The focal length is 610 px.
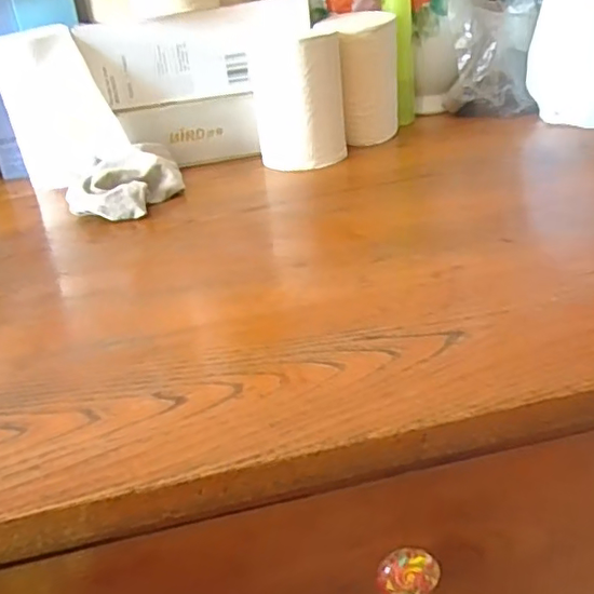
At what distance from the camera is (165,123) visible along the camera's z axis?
673mm

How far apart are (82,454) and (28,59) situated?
52.3 centimetres

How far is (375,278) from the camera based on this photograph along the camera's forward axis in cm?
40.0

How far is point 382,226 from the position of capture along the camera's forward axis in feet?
1.622

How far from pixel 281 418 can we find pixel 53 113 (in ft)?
1.827

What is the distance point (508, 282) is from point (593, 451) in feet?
0.350

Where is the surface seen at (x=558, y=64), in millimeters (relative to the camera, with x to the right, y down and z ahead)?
(292, -259, 683)

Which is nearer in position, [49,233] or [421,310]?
[421,310]

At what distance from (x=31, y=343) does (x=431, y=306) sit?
242 mm

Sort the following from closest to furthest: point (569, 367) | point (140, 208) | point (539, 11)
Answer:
point (569, 367), point (140, 208), point (539, 11)

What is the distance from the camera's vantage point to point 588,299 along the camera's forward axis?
13.54 inches

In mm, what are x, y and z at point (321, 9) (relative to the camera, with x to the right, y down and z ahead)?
(28, -337, 718)

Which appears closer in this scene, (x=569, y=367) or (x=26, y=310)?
(x=569, y=367)

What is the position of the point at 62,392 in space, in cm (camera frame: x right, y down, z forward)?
(-12.4, 5.0, 32.2)

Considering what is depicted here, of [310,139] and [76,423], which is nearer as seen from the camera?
[76,423]

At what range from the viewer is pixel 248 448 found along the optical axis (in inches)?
10.35

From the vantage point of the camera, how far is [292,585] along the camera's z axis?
1.072 ft

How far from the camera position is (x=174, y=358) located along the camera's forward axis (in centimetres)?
33.9

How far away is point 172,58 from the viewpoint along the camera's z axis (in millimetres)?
666

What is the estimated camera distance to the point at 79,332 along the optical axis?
37.6 centimetres

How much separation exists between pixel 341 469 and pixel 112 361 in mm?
146

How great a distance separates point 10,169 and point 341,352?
586 millimetres

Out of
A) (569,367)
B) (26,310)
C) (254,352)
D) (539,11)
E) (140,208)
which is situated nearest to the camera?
(569,367)
